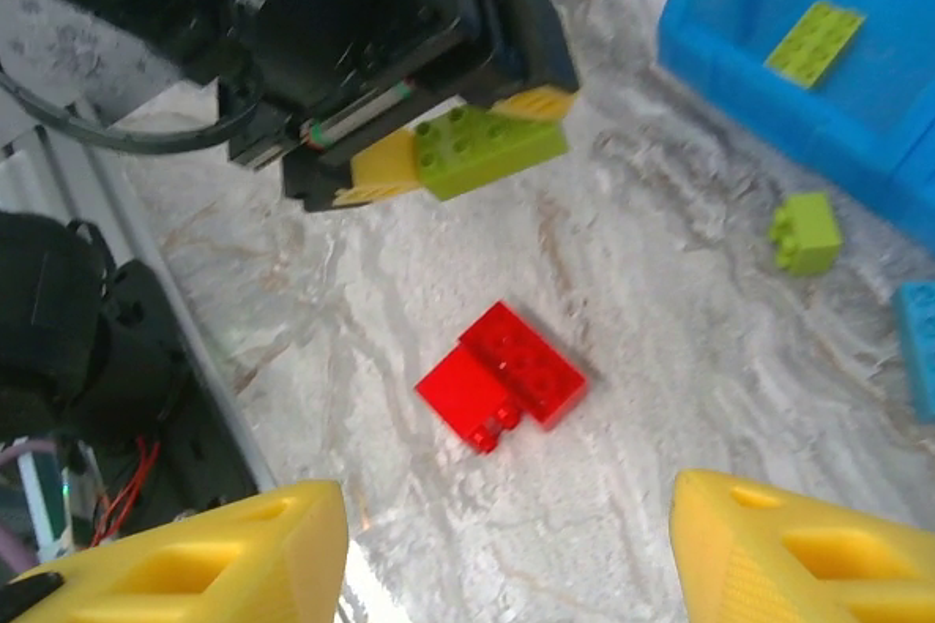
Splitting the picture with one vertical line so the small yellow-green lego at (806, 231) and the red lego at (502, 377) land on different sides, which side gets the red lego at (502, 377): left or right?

Left.

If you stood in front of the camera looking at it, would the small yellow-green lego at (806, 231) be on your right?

No.

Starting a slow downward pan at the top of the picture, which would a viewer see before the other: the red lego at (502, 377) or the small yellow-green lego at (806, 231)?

The small yellow-green lego.

